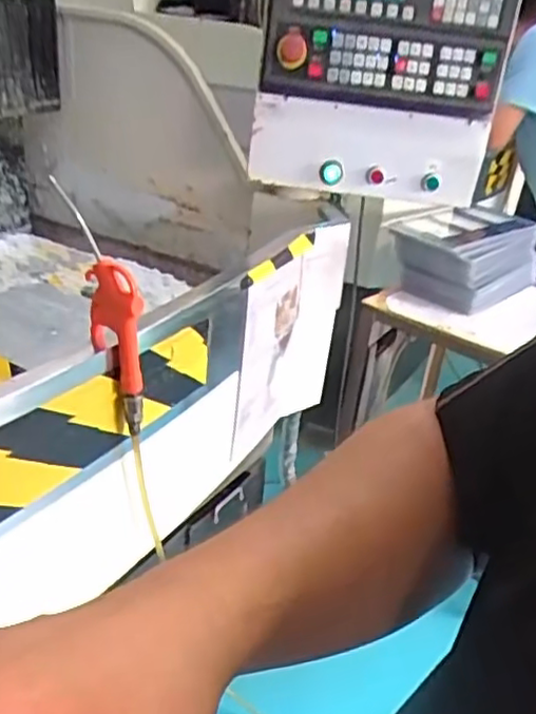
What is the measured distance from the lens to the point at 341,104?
1247mm

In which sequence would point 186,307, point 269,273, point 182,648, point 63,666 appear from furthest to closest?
1. point 269,273
2. point 186,307
3. point 182,648
4. point 63,666

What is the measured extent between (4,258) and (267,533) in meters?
1.158

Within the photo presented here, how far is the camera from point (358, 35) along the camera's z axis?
1.212 m

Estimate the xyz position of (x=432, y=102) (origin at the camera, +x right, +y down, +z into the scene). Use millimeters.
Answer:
(269, -415, 1261)

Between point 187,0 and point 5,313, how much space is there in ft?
5.075

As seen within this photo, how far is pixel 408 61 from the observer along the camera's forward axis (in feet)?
3.991

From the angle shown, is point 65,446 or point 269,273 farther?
point 269,273

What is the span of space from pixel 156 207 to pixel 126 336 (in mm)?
831

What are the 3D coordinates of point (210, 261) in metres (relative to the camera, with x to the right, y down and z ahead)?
(-0.129, -0.207, 1.599)

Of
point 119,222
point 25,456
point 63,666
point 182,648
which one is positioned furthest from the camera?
point 119,222

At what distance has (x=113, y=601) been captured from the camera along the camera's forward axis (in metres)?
0.226

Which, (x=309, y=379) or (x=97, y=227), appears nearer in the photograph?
(x=309, y=379)

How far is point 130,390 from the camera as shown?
0.767m

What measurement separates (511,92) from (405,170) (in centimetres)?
96.5

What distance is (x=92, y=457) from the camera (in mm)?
758

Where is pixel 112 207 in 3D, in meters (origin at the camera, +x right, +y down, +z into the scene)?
(-0.339, -0.320, 1.579)

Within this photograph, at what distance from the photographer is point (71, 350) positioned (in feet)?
3.405

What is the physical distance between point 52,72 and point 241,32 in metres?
0.695

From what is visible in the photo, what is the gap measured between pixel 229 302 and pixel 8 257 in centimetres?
57.4

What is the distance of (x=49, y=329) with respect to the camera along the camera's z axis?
1084 mm

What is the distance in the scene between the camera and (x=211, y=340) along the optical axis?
36.50 inches

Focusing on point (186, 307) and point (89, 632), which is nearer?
point (89, 632)
